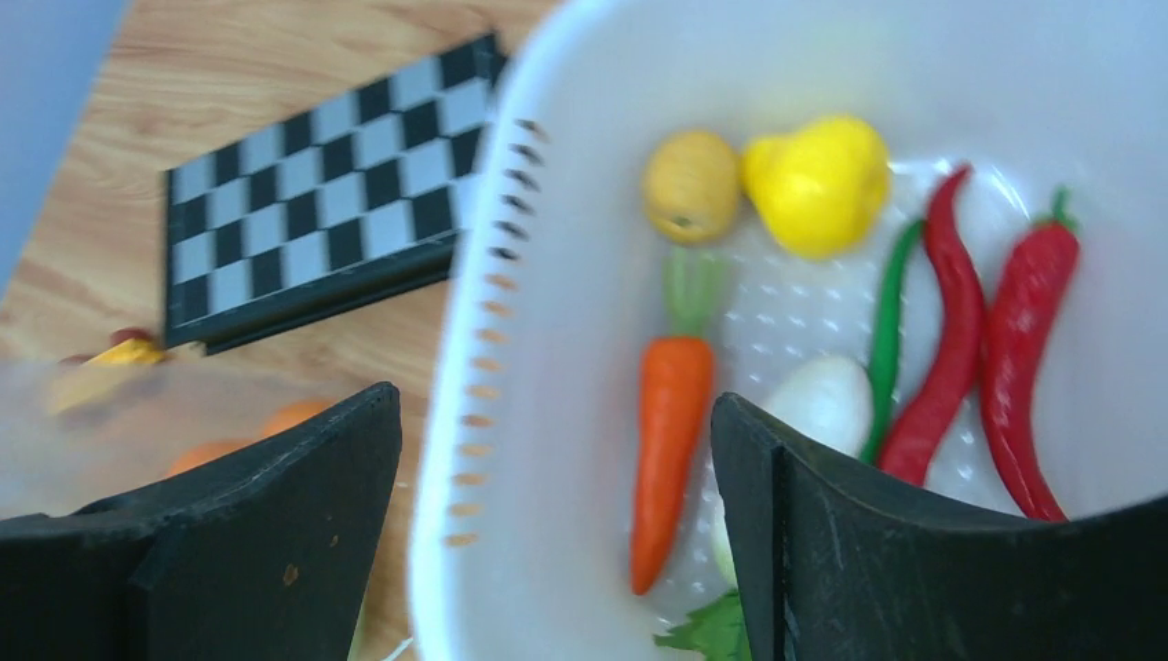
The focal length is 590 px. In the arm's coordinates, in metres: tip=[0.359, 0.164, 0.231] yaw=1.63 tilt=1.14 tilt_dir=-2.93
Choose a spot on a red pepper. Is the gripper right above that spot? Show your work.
Red pepper: at (918, 430)
Going straight down, the gripper lands at: (675, 436)
Error right in the image ≈ 0.118 m
Error up in the image ≈ 0.000 m
Image right, in the arm's axes = (cos(yaw), sin(yaw)) = (cos(1.63), sin(1.63)) = (-0.059, 0.998)
Image up, in the arm's axes = (-sin(yaw), cos(yaw)) = (-0.998, -0.059)
Move = error right × image right + error up × image up = 0.118 × (-0.059, 0.998) + 0.000 × (-0.998, -0.059) = (-0.007, 0.118) m
New position = tip + move = (0.359, 0.164) + (-0.007, 0.118) = (0.352, 0.282) m
Distance to move = √((-0.007)² + 0.118²) = 0.118 m
Lined up (within 0.02 m)? 0.118 ≥ 0.02, so no
